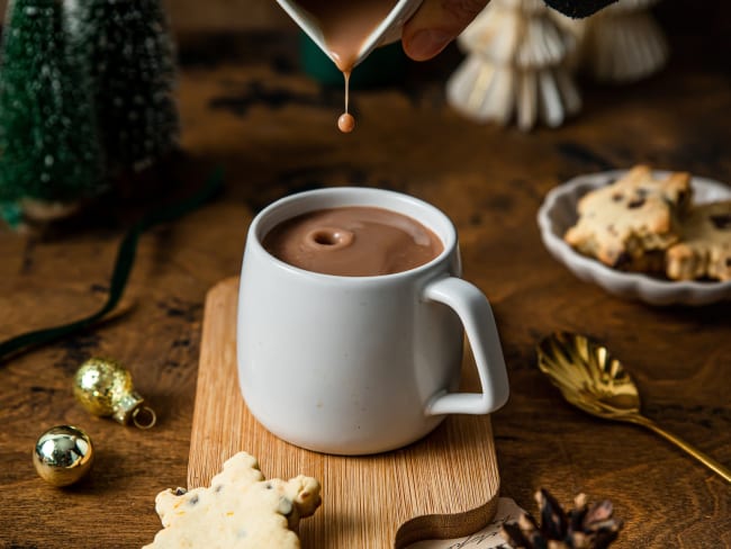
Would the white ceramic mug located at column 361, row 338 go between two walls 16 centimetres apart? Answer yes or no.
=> yes
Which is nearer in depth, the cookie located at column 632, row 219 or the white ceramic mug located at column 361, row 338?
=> the white ceramic mug
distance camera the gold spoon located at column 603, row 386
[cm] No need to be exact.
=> around 63 centimetres
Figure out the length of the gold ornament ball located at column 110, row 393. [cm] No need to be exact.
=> around 4 centimetres
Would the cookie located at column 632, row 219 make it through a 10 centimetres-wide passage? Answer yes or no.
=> yes
